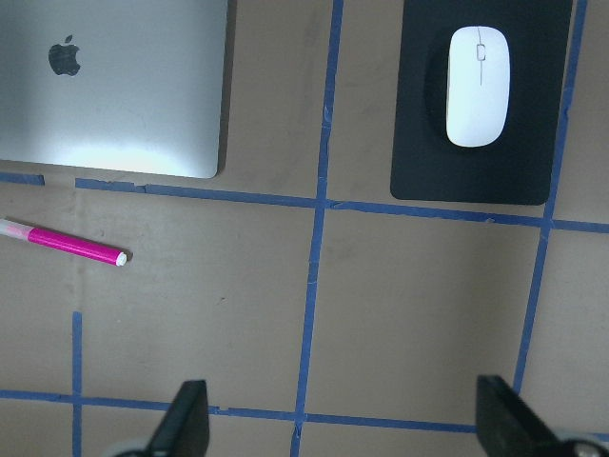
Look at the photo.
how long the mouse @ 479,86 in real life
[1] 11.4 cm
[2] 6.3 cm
[1] 11.4 cm
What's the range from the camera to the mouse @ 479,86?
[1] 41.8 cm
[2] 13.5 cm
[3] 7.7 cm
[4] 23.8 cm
[1] 41.8 cm
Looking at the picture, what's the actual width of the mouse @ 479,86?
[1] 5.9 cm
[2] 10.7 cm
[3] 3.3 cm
[1] 5.9 cm
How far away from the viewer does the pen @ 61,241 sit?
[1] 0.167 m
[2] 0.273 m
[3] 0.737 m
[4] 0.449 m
[4] 0.449 m
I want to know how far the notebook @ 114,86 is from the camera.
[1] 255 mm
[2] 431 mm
[2] 431 mm
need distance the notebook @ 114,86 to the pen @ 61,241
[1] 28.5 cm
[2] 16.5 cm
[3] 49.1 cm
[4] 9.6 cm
[2] 16.5 cm
